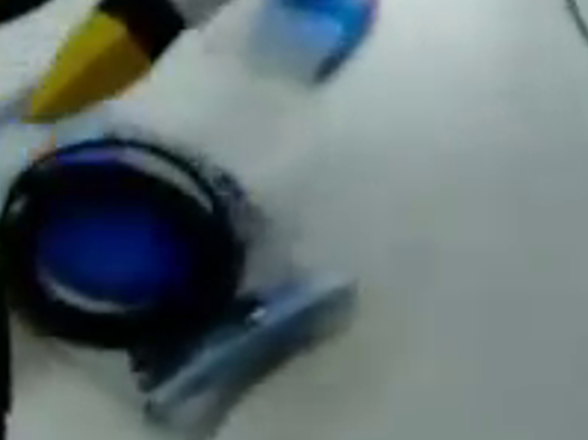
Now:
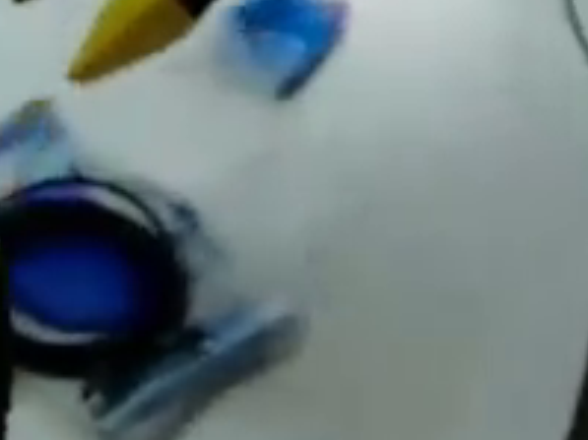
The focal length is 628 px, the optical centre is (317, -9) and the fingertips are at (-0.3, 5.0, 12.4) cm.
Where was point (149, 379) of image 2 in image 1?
[199, 351]
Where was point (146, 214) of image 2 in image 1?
[193, 177]
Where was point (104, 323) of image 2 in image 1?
[150, 291]
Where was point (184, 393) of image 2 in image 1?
[232, 369]
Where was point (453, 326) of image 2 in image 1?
[497, 308]
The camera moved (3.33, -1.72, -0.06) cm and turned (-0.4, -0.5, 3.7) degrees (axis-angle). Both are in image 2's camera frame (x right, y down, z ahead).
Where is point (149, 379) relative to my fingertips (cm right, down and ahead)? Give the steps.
Same point in image 1: (199, 351)
Lens distortion: too large to triangulate
Depth by eye ≈ 20.9 cm
Right of the camera ≈ -6.7 cm
Down from the camera ≈ 15.5 cm
Offset = (right, down, depth) - fingertips = (-6.7, 15.5, 20.9) - (-0.3, 5.0, 12.4) = (-6.4, 10.5, 8.5) cm
Would closing now pinch that exact spot? no
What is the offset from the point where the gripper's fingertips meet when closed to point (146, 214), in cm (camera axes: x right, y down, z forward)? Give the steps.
Same point in image 1: (193, 177)
Lens distortion: too large to triangulate
Depth by eye ≈ 28.8 cm
Right of the camera ≈ -8.5 cm
Down from the camera ≈ 11.0 cm
Offset = (right, down, depth) - fingertips = (-8.5, 11.0, 28.8) - (-0.3, 5.0, 12.4) = (-8.2, 6.0, 16.4) cm
Would closing now pinch that exact spot? no
